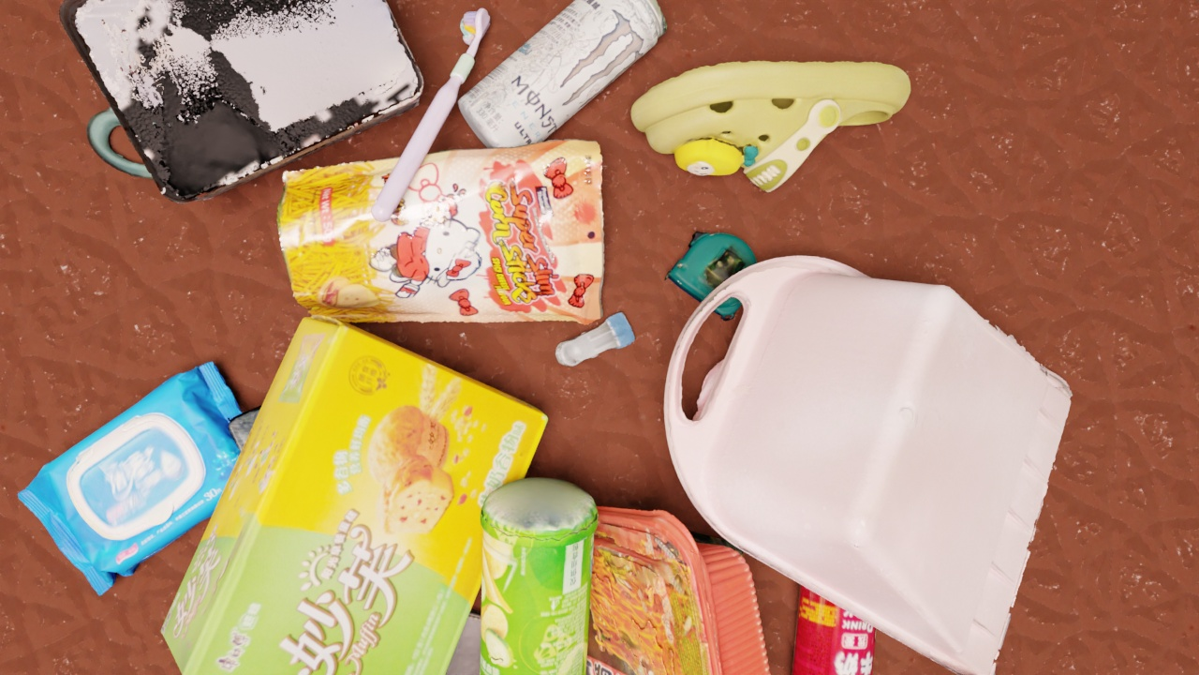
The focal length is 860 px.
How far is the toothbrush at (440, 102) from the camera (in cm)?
56.2
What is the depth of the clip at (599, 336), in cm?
61.0
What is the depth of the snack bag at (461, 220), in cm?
58.0
